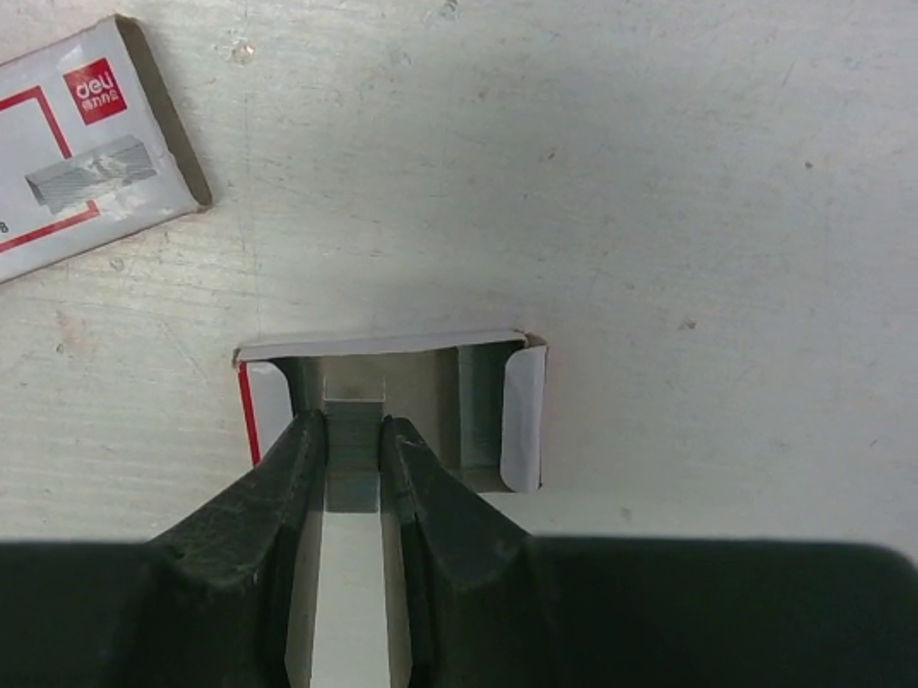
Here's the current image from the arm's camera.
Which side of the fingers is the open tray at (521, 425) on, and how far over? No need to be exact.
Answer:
right by 4cm
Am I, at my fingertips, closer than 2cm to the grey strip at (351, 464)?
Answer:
yes
